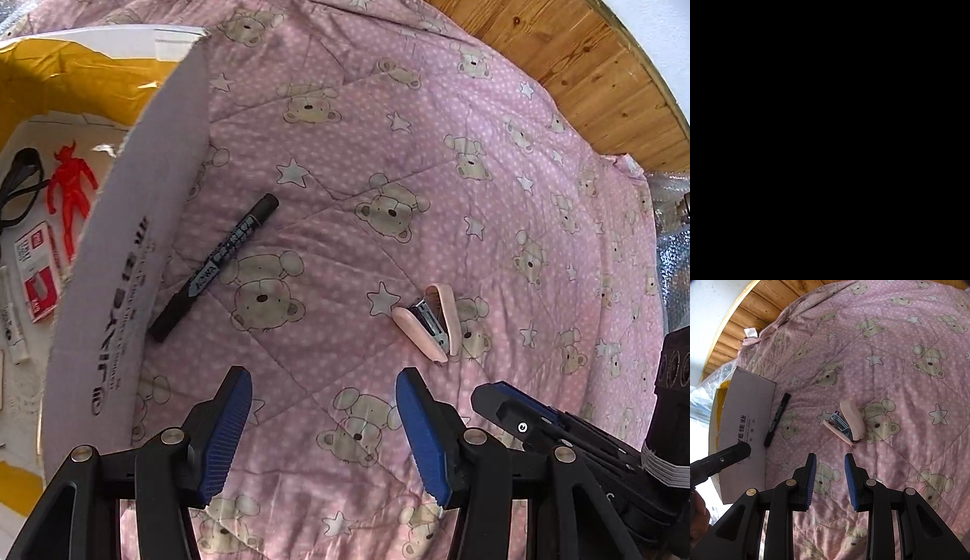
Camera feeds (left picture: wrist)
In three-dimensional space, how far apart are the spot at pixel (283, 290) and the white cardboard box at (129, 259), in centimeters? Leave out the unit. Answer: 11.6
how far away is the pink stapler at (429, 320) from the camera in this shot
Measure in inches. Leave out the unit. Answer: 9.5
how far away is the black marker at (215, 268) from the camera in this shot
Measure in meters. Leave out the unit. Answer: 0.209
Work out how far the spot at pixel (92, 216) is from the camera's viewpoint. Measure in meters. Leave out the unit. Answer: 0.088
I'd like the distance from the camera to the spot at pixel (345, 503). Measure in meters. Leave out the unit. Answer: 0.205
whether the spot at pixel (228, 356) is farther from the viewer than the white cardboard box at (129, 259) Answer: Yes
